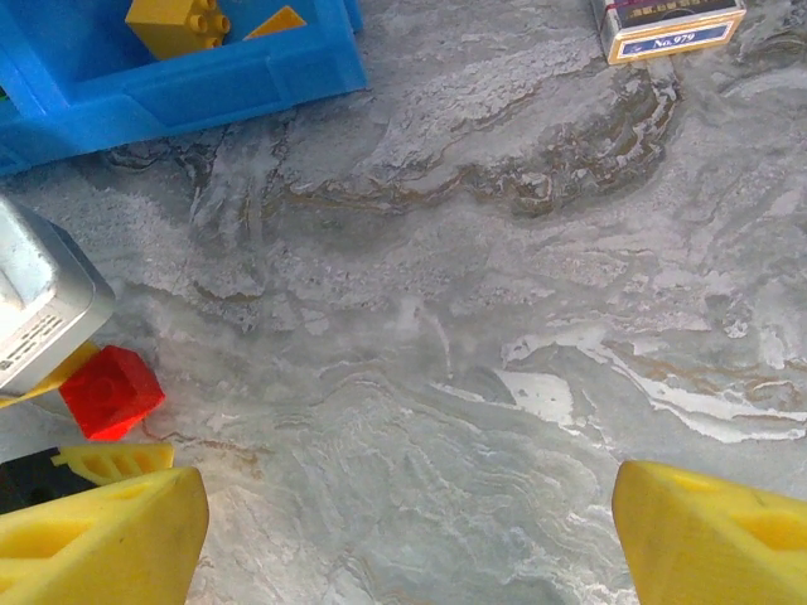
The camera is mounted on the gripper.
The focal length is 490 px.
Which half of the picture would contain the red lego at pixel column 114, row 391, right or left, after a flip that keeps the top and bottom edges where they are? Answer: Right
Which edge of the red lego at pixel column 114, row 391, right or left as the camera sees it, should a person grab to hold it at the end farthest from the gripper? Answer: Left
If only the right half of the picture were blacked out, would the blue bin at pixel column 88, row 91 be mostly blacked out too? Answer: No
